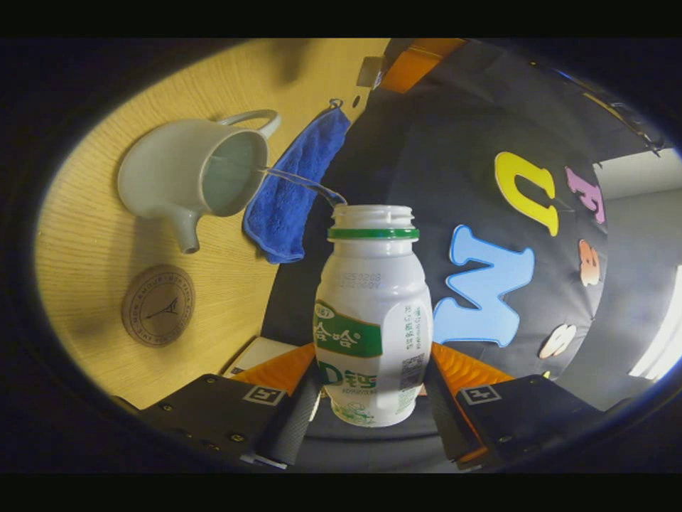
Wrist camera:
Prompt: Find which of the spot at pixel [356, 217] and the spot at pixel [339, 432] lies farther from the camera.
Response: the spot at pixel [339, 432]

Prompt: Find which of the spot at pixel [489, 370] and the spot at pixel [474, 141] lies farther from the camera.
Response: the spot at pixel [474, 141]

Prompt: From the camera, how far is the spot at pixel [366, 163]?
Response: 493 mm

